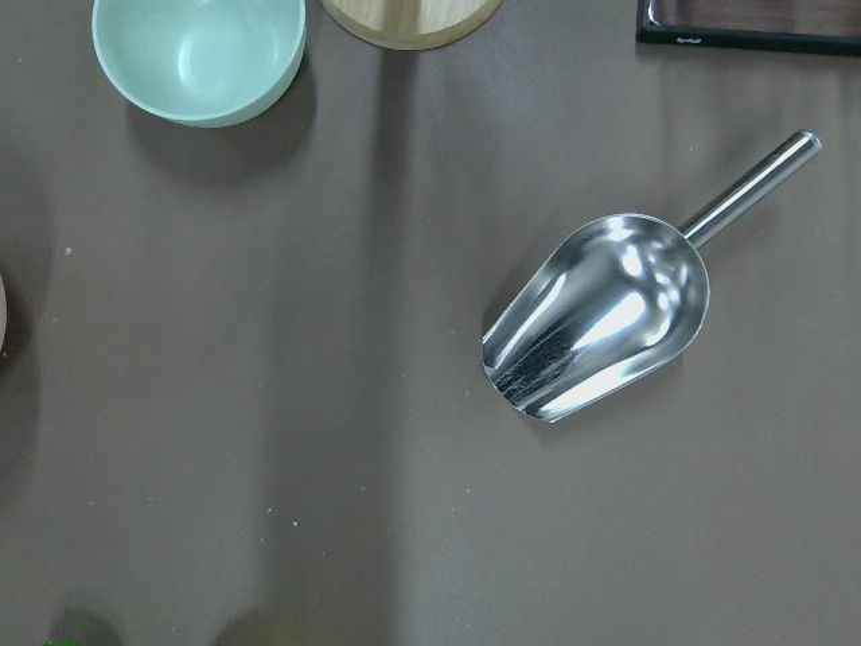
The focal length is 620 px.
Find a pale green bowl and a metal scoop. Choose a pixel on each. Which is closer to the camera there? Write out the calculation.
Pale green bowl: at (199, 53), depth ≈ 43.2 cm
Metal scoop: at (599, 315), depth ≈ 39.2 cm
Compare the depths: 39.2 < 43.2
Closer: metal scoop
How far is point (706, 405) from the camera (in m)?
0.407
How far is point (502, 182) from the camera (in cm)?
42.3
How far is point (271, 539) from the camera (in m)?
0.415
